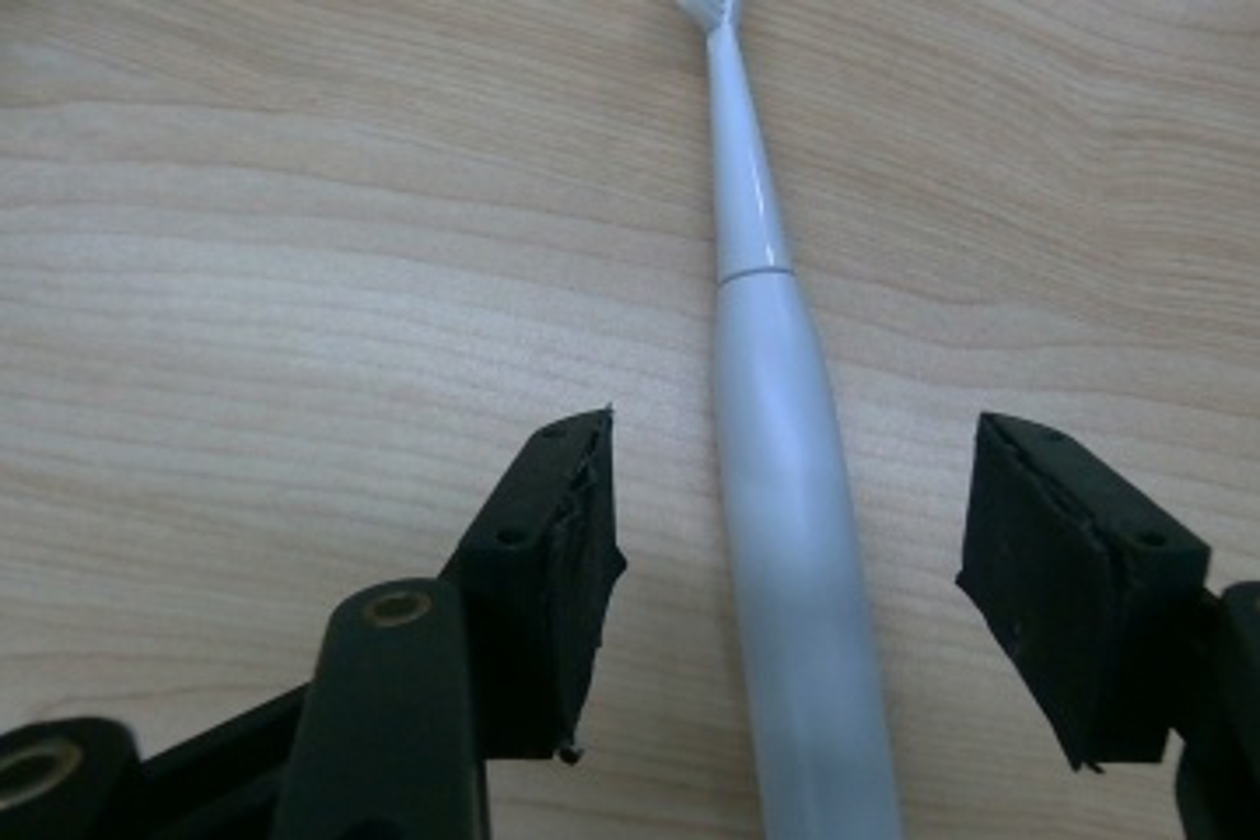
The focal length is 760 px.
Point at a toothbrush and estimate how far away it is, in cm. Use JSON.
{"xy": [827, 792], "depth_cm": 13.1}
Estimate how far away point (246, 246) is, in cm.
16.2
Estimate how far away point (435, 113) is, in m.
0.169
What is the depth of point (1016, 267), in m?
0.172
